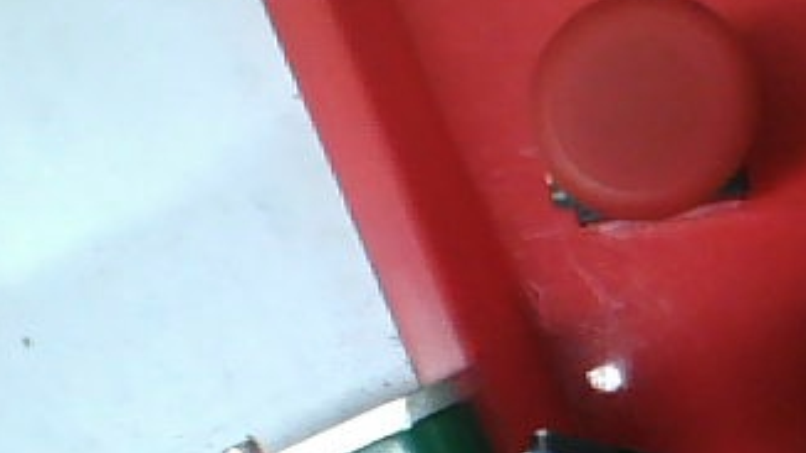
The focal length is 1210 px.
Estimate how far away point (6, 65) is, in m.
0.303
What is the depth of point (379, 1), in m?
0.277
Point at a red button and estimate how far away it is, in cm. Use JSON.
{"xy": [644, 92], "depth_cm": 20.2}
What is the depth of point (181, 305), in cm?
29.4
